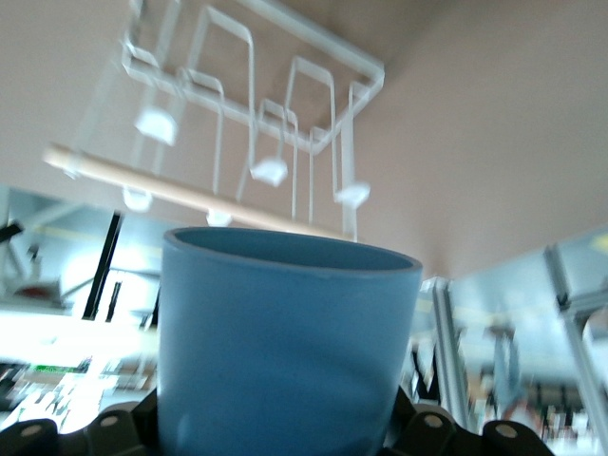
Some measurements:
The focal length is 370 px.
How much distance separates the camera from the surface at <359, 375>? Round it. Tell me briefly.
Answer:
8cm.
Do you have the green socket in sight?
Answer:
no
